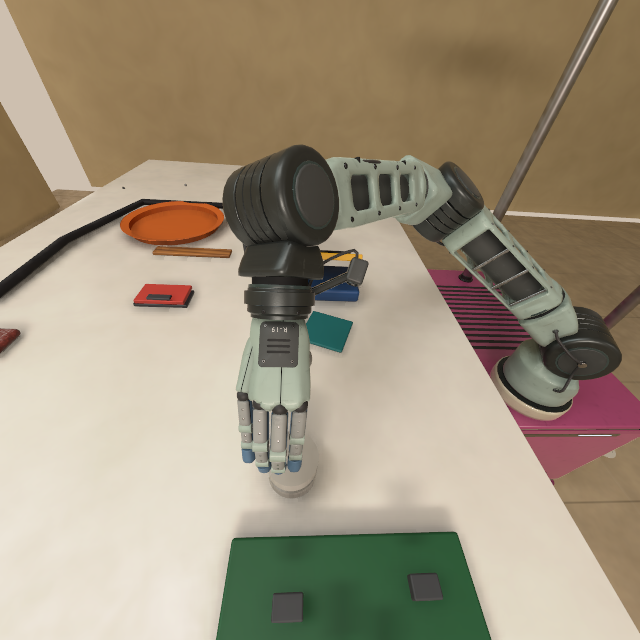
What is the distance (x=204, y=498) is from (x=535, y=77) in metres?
4.30

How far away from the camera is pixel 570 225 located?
3.46 metres

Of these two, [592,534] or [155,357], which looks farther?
[592,534]

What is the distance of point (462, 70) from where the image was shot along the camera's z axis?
8.885ft

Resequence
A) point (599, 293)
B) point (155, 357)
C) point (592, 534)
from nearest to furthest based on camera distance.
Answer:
point (155, 357) → point (592, 534) → point (599, 293)

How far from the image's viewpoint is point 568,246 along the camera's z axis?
299.0 centimetres

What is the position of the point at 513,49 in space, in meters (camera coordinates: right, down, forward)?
(1.860, -2.600, 2.617)

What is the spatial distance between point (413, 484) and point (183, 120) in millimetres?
3802

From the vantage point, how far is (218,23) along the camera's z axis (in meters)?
2.44

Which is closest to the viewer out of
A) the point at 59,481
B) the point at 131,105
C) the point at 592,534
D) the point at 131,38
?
the point at 59,481

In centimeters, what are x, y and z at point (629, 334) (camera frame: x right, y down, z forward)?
(222.6, 10.4, 195.8)

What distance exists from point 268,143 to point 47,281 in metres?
3.06

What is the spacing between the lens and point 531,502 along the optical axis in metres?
0.39

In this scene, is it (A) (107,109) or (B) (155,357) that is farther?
(A) (107,109)

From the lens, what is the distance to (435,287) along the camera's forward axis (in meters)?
0.77

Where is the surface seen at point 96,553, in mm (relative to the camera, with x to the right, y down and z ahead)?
(-262, 273, 319)

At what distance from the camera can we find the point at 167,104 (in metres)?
2.81

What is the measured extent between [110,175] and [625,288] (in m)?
5.47

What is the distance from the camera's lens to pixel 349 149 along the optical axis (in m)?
3.14

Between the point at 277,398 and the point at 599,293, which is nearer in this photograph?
the point at 277,398

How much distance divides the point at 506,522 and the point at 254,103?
11.963ft

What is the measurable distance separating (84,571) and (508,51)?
4239mm

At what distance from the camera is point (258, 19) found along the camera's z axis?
2431 millimetres
